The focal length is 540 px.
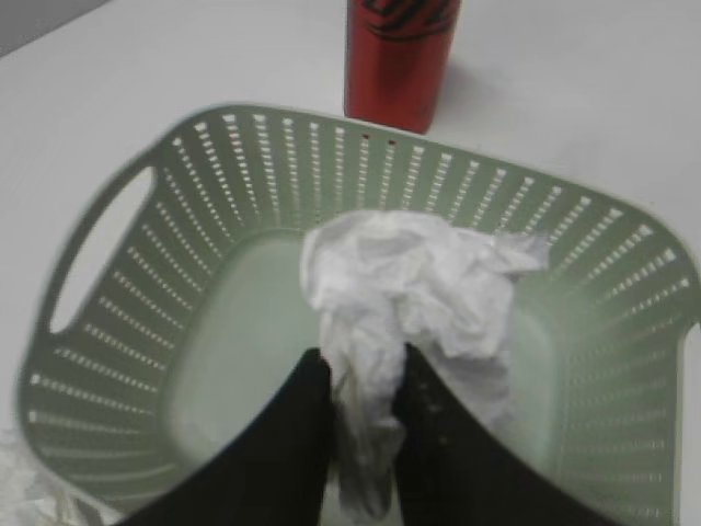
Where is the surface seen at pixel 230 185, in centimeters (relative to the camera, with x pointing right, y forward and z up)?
(-5.5, 24.7, 2.7)

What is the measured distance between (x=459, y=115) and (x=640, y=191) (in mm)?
108

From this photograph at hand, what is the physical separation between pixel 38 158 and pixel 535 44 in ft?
1.01

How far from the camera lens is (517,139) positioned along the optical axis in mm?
315

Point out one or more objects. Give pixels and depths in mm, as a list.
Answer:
- basket (104,236): 283 mm

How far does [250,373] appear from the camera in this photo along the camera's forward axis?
0.25m

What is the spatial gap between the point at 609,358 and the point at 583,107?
166mm

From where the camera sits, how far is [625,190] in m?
0.30

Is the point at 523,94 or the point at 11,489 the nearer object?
the point at 11,489

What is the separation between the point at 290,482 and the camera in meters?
0.07

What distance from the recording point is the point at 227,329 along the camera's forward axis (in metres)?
0.26

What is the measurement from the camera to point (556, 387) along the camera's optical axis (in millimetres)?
245

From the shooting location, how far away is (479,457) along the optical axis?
7.7 centimetres

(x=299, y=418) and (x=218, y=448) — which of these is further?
(x=218, y=448)

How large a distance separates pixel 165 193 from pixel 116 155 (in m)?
0.11

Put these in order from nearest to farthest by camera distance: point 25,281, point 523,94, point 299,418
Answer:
point 299,418 → point 25,281 → point 523,94

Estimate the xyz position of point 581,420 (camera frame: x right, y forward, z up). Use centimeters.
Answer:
(9.7, 22.9, -7.4)

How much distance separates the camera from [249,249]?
0.27 metres
